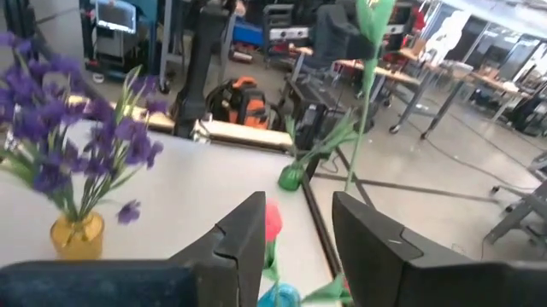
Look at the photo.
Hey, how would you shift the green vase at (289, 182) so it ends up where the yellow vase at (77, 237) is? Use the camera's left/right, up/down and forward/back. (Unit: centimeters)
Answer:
35.5 centimeters left, then 5.4 centimeters down, then 35.6 centimeters back
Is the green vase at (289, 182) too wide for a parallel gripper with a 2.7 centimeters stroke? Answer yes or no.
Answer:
Yes
